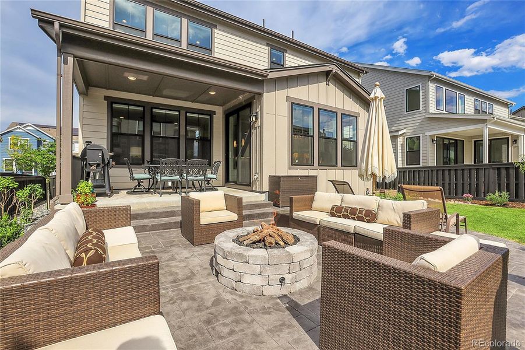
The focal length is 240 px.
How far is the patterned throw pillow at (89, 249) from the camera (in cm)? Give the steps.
Opposite edges: (90, 228), (90, 264)
Real span ≈ 27.1 cm
Span in pixels = 264 - 228 = 36 px
Depth = focal length × real span / span in pixels = 240 × 27.1 / 36 = 180.7 cm
